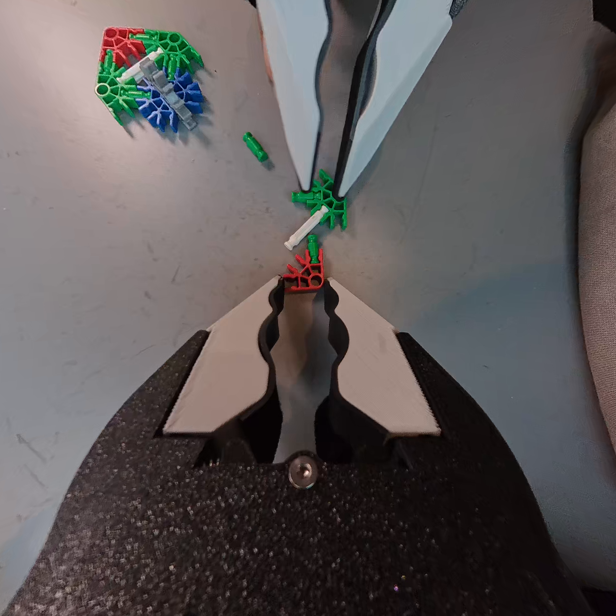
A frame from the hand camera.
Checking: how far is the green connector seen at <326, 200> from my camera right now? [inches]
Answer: Roughly 6.1 in.
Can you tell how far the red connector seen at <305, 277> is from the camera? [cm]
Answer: Roughly 15.2 cm.
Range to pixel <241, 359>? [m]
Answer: Roughly 0.084 m.
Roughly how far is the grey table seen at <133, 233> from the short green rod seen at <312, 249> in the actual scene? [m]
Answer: Roughly 0.109 m.
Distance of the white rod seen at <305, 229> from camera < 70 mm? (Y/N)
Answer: N.
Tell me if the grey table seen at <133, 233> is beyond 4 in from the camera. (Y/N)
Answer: Y.
